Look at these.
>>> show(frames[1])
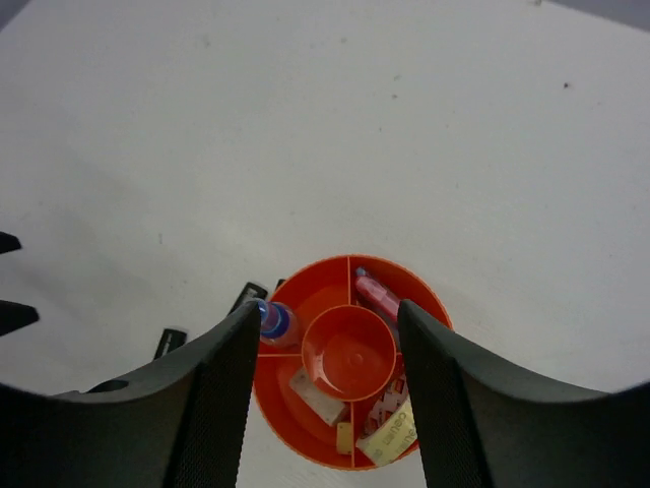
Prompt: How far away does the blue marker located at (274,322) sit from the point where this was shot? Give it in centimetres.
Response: 25

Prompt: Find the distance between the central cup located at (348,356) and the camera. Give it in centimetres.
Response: 31

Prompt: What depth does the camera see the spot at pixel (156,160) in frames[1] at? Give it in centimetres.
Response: 47

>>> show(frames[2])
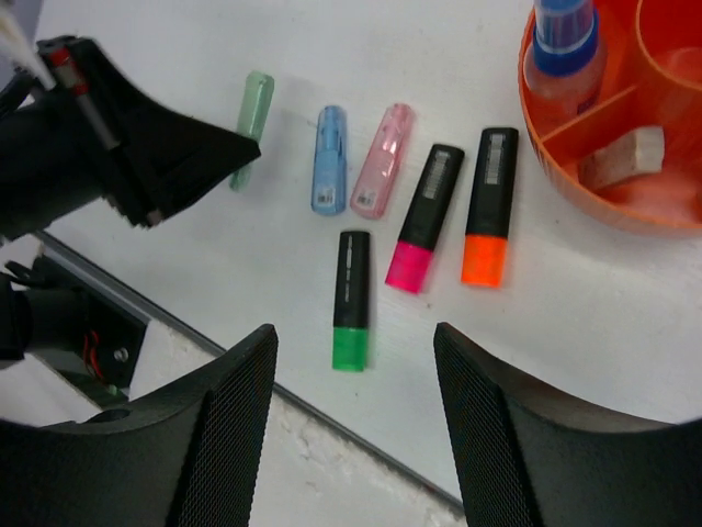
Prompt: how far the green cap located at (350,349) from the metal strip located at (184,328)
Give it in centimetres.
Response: 18

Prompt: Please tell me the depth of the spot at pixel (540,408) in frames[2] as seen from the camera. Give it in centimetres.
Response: 8

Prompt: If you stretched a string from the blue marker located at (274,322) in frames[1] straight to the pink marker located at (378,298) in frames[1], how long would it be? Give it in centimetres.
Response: 8

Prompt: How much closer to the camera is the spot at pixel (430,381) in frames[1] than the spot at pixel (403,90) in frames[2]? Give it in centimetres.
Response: 22

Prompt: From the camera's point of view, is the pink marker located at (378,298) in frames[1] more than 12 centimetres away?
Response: Yes.

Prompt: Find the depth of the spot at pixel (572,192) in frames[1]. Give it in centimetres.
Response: 40

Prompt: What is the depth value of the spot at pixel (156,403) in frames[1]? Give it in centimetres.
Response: 6

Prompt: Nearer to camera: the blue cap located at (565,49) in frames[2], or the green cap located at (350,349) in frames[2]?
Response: blue cap

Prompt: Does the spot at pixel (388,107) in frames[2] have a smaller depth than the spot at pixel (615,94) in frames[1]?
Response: Yes.

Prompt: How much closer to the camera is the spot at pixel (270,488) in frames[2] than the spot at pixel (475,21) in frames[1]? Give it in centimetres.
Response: 13

